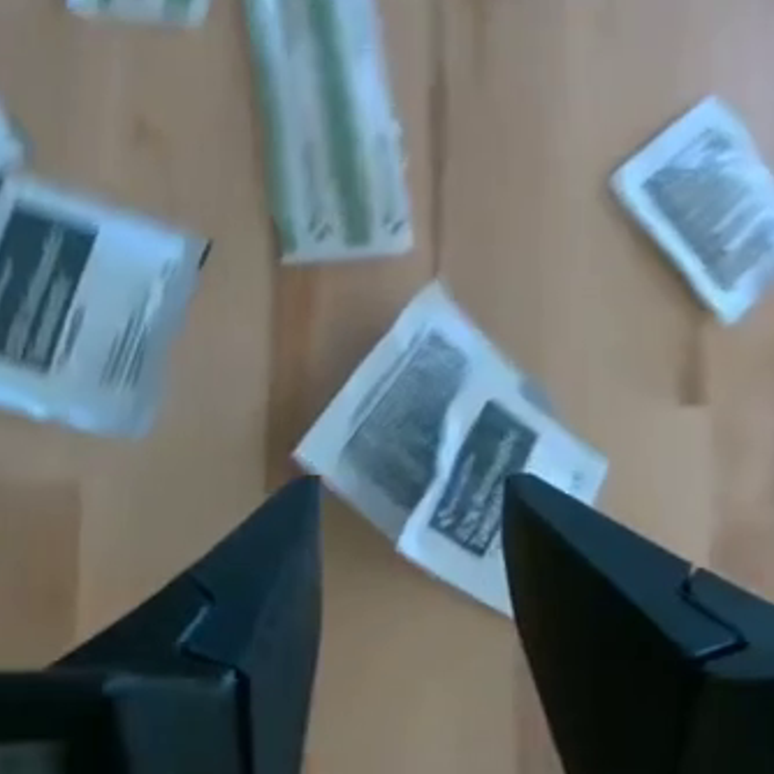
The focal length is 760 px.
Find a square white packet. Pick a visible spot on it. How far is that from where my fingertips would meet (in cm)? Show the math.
Where the fingertips would meet: at (430, 513), depth ≈ 10.9 cm
Square white packet: at (432, 427), depth ≈ 19.9 cm
Forward = object depth - fingertip depth = 19.9 - 10.9 = 9.0 cm
Right of the fingertips ≈ 0.9 cm
Down from the fingertips ≈ -0.7 cm
Distance = √(forward² + right² + down²) = √(9.0² + 0.9² + (-0.7)²) = 9.1 cm
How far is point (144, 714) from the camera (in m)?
0.04
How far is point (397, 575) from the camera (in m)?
0.20
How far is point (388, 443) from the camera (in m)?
0.20
